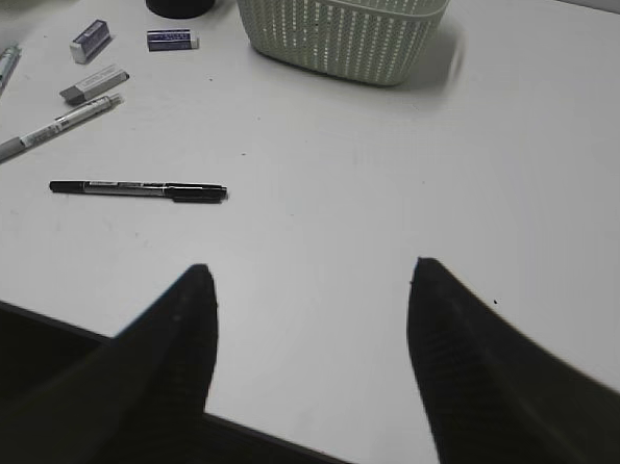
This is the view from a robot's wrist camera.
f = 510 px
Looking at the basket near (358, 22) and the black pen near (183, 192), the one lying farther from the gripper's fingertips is the basket.
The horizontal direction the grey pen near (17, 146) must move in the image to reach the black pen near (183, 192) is right.
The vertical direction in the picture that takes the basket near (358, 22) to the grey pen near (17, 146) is down.
